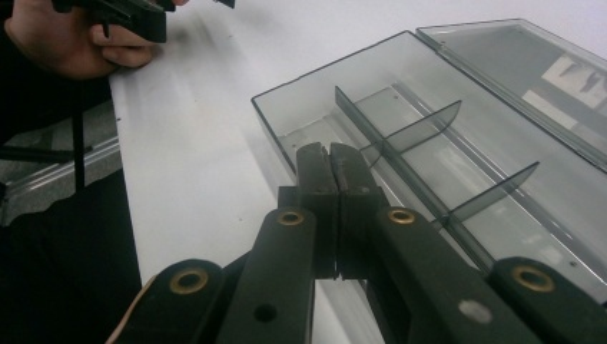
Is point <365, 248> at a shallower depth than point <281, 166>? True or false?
True.
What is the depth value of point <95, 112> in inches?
49.0 inches.
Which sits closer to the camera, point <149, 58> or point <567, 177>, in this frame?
Point <567, 177>.
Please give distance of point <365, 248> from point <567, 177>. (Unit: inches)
7.0 inches.
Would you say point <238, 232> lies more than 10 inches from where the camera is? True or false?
False.
